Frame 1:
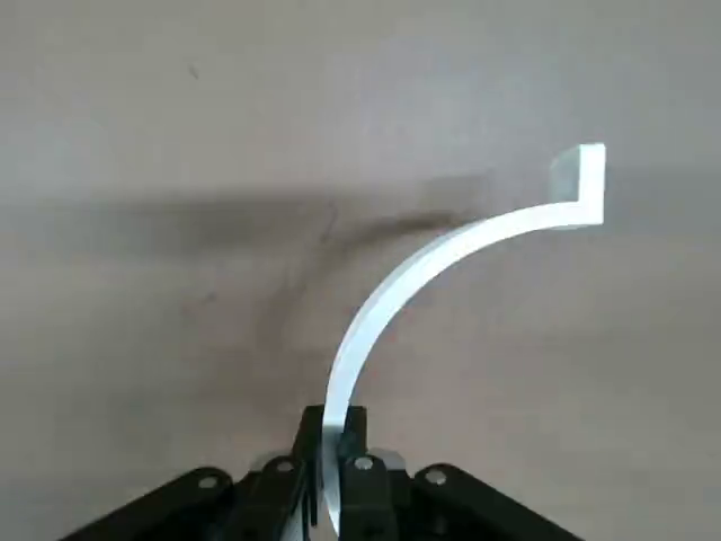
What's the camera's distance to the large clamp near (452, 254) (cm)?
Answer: Relative to the camera, the large clamp near (452, 254) sits at a depth of 12.7 centimetres.
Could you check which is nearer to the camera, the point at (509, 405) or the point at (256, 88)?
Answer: Comparing the point at (509, 405) and the point at (256, 88), the smaller distance from the camera belongs to the point at (256, 88).
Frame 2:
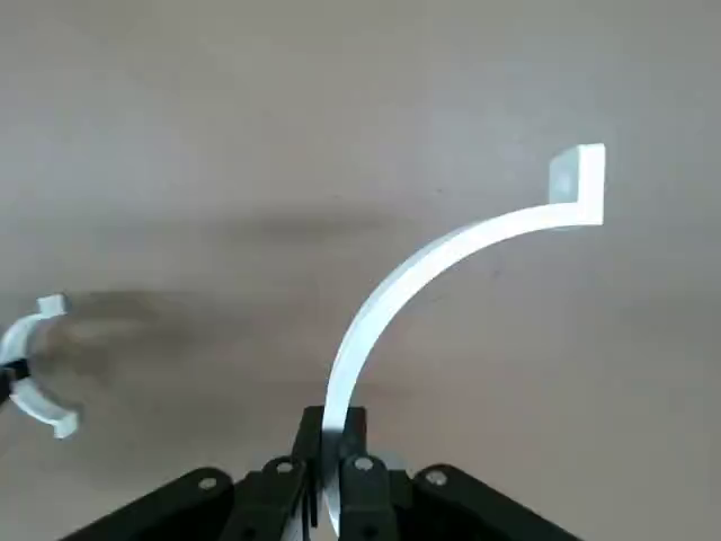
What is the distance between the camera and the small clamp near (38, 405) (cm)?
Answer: The camera sees the small clamp near (38, 405) at a depth of 46.9 centimetres.
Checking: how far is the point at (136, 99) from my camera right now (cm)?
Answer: Looking through the camera, the point at (136, 99) is about 43.6 centimetres away.
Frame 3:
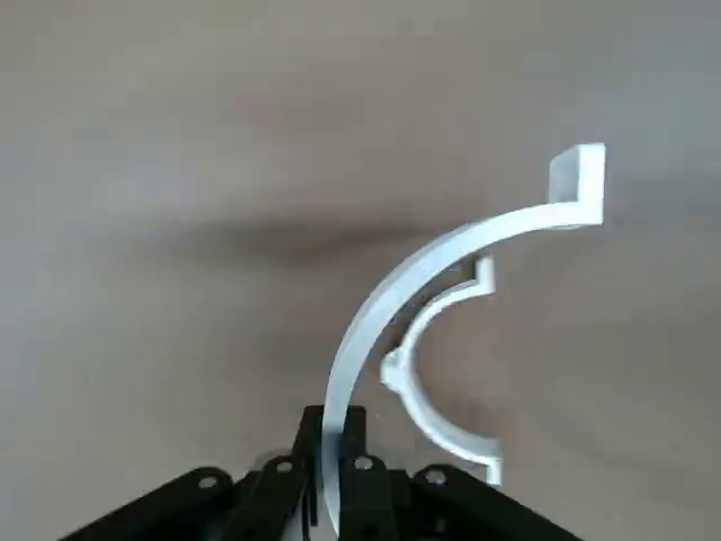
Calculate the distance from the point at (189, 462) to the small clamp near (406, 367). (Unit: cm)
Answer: The actual distance between the point at (189, 462) and the small clamp near (406, 367) is close to 21.3 centimetres.
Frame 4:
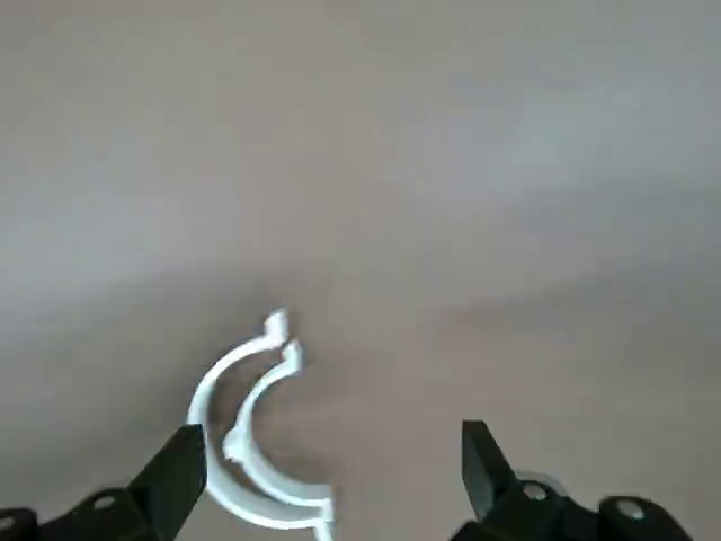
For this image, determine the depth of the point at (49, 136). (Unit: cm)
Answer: The point at (49, 136) appears at a camera distance of 37.1 centimetres.
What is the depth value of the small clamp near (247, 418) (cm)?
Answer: The small clamp near (247, 418) sits 38.7 centimetres from the camera.
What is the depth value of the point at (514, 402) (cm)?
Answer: The point at (514, 402) has a depth from the camera of 39.1 centimetres.
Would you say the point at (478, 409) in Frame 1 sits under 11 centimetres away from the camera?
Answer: no
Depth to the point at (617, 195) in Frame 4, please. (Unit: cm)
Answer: The image puts the point at (617, 195) in Frame 4 at a depth of 37.4 centimetres.
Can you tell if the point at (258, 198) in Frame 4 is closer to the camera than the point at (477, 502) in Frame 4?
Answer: no
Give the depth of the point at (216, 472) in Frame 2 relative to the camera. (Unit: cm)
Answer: From where the picture was taken, the point at (216, 472) in Frame 2 is about 10.7 centimetres away.
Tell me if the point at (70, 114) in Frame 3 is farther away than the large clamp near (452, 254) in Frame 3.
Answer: yes
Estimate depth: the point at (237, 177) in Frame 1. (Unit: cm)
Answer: Seen from the camera, the point at (237, 177) in Frame 1 lies at a depth of 23.9 centimetres.
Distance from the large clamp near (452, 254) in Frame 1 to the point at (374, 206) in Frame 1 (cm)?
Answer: The 3D distance between the point at (374, 206) in Frame 1 and the large clamp near (452, 254) in Frame 1 comes to 12.1 centimetres.
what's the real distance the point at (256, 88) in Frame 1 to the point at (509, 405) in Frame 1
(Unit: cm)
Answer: Between the point at (256, 88) in Frame 1 and the point at (509, 405) in Frame 1, the distance is 23.5 centimetres.
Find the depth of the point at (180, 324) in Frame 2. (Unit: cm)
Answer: The estimated depth of the point at (180, 324) in Frame 2 from the camera is 47.7 centimetres.
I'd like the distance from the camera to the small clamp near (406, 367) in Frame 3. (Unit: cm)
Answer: The distance between the lens and the small clamp near (406, 367) in Frame 3 is 27.6 centimetres.
